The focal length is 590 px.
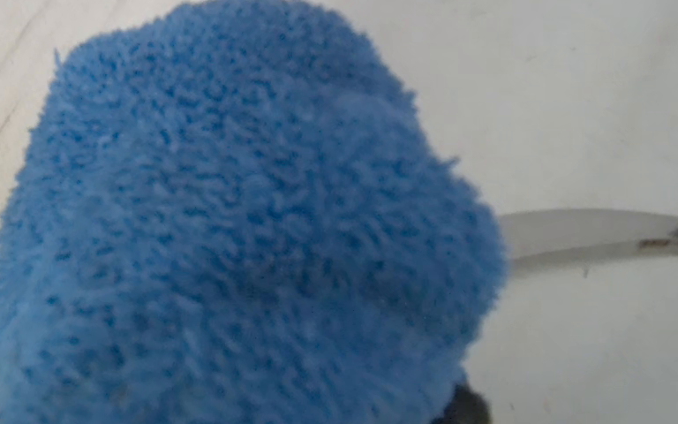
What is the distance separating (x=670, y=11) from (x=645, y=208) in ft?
0.21

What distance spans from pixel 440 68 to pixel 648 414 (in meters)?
0.12

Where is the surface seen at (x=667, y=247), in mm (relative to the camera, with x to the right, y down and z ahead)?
(81, 8, 196)

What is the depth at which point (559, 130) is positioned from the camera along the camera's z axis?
0.709 feet

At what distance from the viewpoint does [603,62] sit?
22.3cm

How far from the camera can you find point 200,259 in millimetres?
63

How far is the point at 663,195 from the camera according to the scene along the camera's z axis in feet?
0.66

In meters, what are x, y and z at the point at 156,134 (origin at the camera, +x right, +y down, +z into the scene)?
(-0.023, -0.009, 0.074)

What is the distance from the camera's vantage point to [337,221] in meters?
0.07

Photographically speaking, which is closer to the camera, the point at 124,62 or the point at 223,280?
the point at 223,280

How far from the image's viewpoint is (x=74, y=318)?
5.8 cm

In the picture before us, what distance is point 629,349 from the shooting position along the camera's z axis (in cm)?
18.6

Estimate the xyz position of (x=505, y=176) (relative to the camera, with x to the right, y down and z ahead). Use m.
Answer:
(0.047, -0.011, 0.213)

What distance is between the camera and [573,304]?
0.19 m

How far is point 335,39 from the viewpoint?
9.0 centimetres

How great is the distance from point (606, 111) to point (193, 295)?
18.2cm
